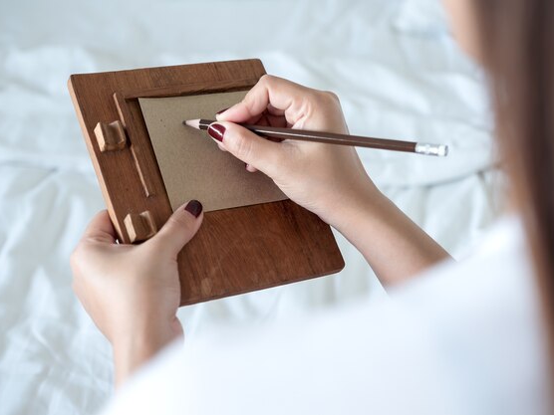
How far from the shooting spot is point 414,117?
1209 millimetres

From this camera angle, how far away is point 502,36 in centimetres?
33

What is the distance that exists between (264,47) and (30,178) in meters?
0.53

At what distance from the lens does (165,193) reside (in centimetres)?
71

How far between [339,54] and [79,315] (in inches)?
27.8

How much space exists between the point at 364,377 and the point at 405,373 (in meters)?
0.02

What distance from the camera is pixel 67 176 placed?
1092 mm

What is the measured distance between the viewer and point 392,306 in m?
0.41

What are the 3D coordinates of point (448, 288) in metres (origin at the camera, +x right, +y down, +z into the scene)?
(0.09, 0.04, 0.40)

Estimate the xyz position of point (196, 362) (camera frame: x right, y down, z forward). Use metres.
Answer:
(-0.04, 0.09, 0.42)

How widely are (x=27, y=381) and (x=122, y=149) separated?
0.32 metres

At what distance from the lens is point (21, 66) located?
1235 mm

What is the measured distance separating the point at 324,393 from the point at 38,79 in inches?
38.0

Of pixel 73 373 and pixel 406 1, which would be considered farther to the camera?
pixel 406 1

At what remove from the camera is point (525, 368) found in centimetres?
38

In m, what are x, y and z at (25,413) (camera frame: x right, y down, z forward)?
(-0.28, 0.23, 0.84)

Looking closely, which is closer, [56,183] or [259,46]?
[56,183]

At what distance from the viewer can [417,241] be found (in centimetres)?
72

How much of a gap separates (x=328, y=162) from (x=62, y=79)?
25.7 inches

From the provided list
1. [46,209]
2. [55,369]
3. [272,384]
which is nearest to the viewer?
[272,384]

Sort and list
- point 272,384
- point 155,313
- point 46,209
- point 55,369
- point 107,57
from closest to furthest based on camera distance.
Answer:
point 272,384 < point 155,313 < point 55,369 < point 46,209 < point 107,57

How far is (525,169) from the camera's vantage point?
1.11ft

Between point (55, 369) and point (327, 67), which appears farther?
point (327, 67)
